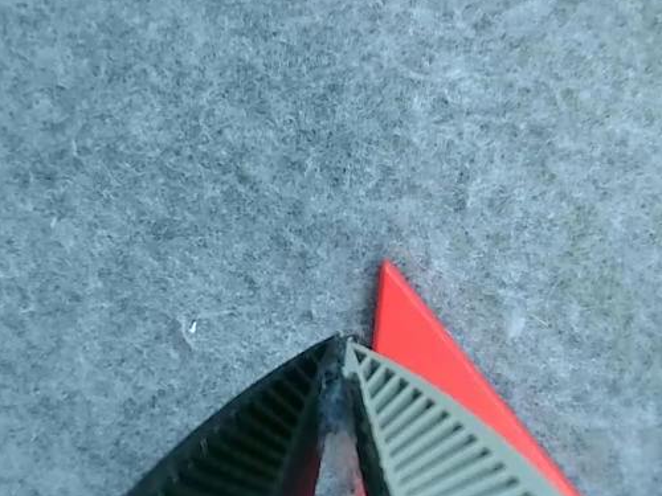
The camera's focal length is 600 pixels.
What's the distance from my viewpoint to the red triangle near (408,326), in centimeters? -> 14.4cm.
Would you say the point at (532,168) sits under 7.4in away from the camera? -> Yes.
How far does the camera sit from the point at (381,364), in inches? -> 4.8in.
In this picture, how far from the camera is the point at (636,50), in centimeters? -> 14.8cm.
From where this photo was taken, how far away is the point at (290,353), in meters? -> 0.156m.
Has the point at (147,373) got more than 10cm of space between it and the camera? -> Yes.
